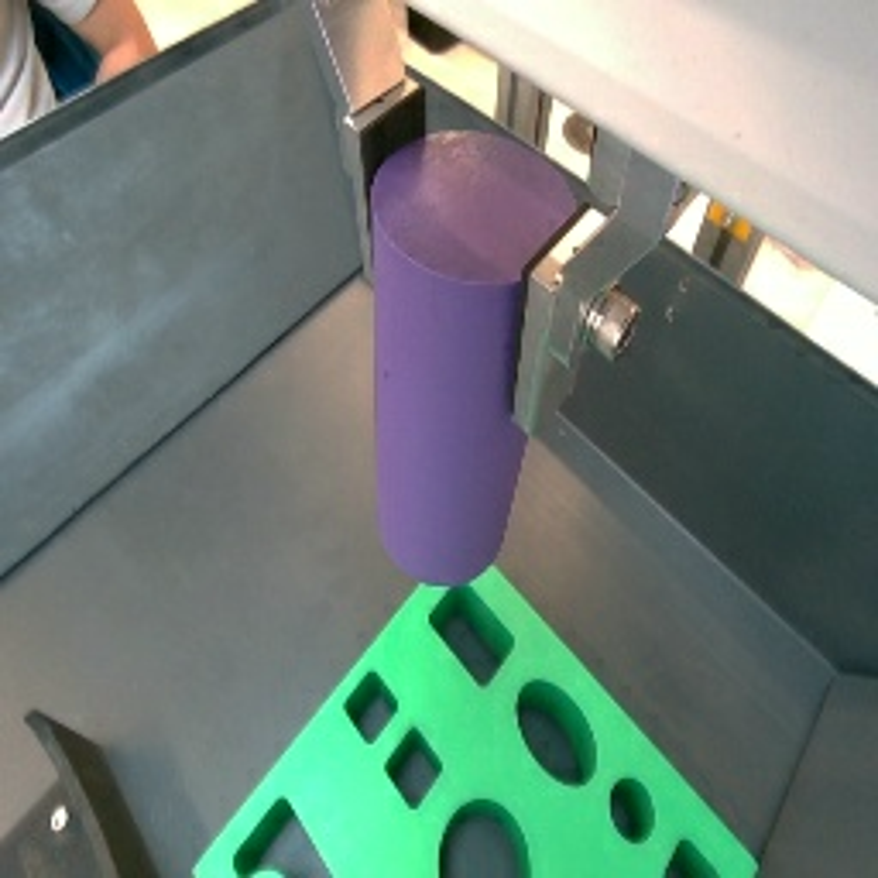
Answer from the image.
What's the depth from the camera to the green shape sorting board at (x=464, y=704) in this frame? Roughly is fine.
33 centimeters
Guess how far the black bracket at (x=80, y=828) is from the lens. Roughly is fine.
34 centimeters
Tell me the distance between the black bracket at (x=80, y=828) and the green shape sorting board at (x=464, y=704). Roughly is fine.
25 centimeters
